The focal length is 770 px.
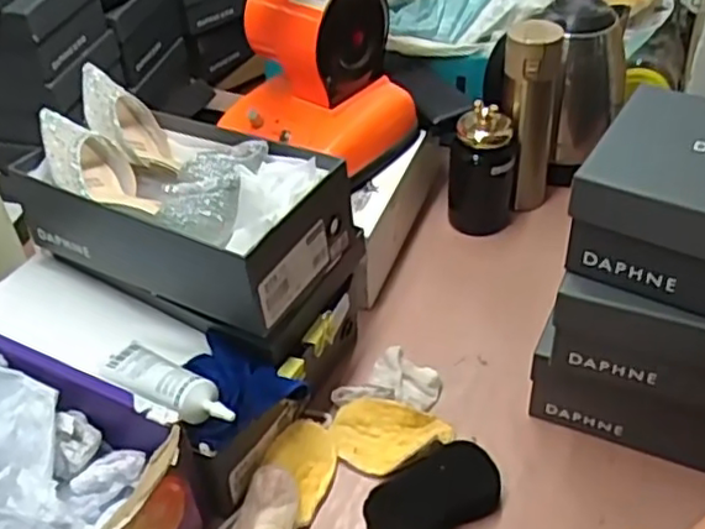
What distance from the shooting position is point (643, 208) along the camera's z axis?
0.557 meters

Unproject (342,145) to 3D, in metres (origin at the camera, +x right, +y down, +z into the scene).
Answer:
(-0.012, -0.140, 0.903)

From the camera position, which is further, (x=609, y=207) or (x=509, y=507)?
(x=509, y=507)

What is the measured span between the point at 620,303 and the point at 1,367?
51.2cm

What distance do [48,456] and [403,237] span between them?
0.487 m

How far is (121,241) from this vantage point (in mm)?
684

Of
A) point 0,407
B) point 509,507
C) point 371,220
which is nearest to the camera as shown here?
point 0,407

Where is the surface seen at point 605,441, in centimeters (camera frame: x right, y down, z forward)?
(24.3, 17.0, 73.6)

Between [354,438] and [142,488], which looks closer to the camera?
[142,488]

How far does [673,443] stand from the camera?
0.683m

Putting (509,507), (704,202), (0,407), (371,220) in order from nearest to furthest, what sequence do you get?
1. (704,202)
2. (0,407)
3. (509,507)
4. (371,220)

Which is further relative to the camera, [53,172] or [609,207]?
[53,172]

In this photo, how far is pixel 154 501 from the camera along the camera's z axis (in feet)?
1.991

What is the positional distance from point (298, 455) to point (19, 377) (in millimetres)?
254

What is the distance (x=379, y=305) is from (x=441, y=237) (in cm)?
13.8

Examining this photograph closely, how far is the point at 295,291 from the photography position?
68.0cm

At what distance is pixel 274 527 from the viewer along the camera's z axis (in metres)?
0.655

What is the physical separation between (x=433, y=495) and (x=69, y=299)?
401 mm

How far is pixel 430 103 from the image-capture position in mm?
952

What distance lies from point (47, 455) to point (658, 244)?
1.627 ft

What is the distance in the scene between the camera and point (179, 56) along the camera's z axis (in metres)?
1.210

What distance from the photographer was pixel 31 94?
94.0 centimetres

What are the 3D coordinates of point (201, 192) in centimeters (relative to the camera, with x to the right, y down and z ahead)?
(-12.9, -6.2, 65.8)
